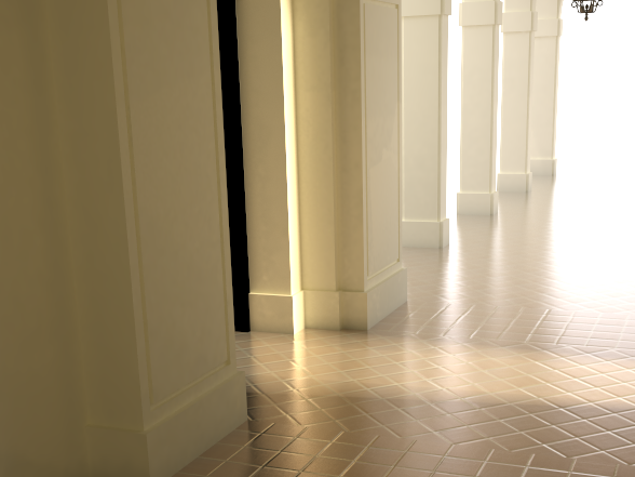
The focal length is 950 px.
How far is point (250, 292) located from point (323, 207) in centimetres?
125

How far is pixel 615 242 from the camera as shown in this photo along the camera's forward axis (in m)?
15.5

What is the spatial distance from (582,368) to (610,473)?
2.48m

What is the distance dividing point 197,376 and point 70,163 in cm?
184

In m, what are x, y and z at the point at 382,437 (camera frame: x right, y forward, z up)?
(0.51, 7.24, -1.54)

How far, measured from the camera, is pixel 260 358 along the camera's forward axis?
373 inches

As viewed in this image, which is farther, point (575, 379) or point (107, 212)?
point (575, 379)

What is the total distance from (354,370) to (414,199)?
6.89 meters

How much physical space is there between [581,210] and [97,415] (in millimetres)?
14573

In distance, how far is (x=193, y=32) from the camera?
22.6ft

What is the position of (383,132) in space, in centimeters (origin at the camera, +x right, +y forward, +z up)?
(75, 1085, 117)

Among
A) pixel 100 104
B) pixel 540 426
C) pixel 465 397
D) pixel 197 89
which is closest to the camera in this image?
pixel 100 104

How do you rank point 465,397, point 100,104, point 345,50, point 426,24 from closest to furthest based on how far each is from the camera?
point 100,104
point 465,397
point 345,50
point 426,24

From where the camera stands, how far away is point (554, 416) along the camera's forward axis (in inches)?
299

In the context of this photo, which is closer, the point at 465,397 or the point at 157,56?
the point at 157,56

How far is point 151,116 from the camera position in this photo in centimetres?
638

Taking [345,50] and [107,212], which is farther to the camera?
[345,50]

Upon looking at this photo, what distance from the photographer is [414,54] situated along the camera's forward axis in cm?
1515

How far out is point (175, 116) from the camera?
6663mm

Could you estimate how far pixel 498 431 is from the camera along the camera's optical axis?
24.0 ft

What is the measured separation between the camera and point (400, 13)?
11209 millimetres

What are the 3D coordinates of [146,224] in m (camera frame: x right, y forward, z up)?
(-1.14, 6.34, 0.09)

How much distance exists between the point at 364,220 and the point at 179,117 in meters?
3.98
